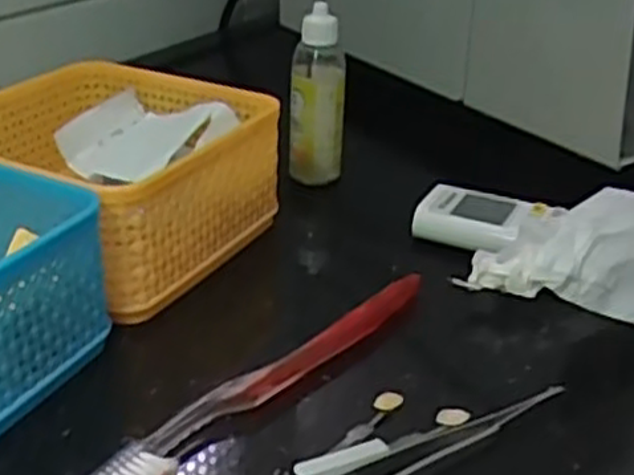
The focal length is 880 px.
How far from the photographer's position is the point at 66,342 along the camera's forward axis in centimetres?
32.9

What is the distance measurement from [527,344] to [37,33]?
687 millimetres

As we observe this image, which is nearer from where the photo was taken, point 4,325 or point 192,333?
point 4,325

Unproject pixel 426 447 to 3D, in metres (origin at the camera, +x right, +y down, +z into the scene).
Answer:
(0.037, 0.071, 0.299)

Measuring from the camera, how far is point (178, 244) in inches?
14.81

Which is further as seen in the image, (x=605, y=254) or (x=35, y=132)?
(x=35, y=132)

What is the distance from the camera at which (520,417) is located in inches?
12.44

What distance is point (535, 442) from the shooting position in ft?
1.019

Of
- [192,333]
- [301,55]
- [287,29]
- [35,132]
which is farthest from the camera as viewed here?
[287,29]

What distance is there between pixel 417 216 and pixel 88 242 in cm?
20.6

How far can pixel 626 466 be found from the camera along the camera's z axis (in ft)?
0.989

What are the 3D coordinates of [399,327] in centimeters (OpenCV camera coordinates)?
(3.5, 3.8, 37.4)

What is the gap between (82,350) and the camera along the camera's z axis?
1.112 ft

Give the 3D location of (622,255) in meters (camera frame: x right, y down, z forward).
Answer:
(0.137, 0.008, 0.398)

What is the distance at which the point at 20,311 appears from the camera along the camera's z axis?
0.984 feet

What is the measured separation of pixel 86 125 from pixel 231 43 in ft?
1.262

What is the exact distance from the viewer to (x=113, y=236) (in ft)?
1.136

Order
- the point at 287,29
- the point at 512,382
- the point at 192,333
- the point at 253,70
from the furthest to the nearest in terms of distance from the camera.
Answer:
the point at 253,70, the point at 287,29, the point at 192,333, the point at 512,382

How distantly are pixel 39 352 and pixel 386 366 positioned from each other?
0.430ft

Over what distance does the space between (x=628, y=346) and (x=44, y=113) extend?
0.310 meters

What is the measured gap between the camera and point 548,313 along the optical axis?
1.265ft

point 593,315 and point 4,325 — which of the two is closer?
point 4,325

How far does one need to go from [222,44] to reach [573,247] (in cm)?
50.5
